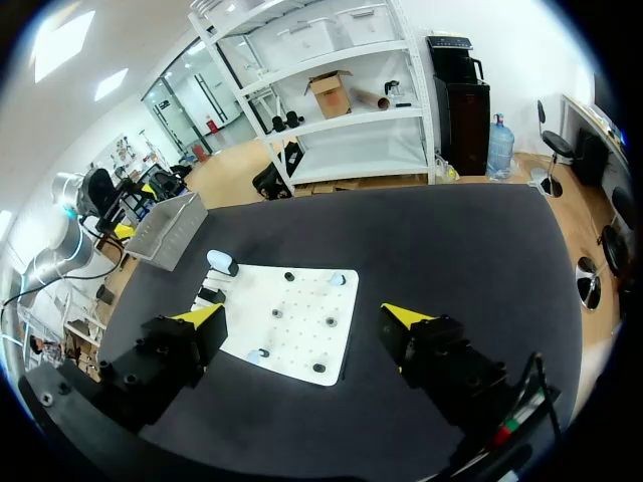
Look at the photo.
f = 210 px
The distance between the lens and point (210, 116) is 130.2 in.
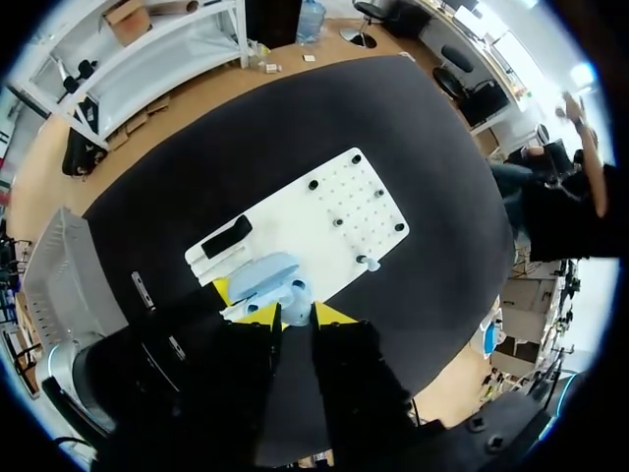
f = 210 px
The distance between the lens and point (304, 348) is 10.3 in.
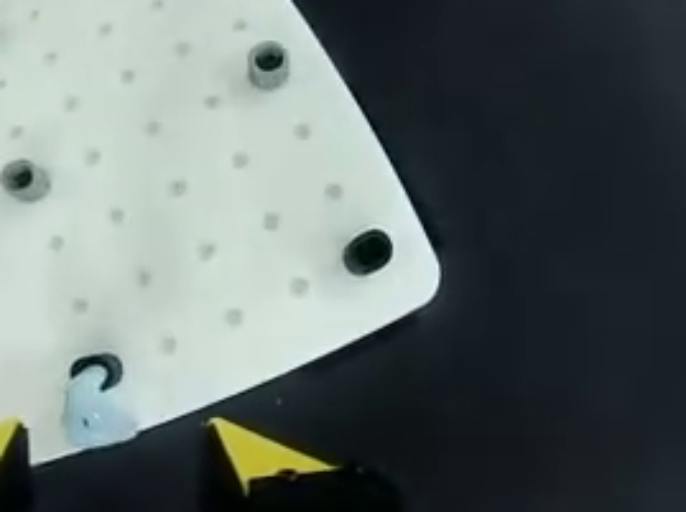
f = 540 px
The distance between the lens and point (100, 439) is 4.2 in.
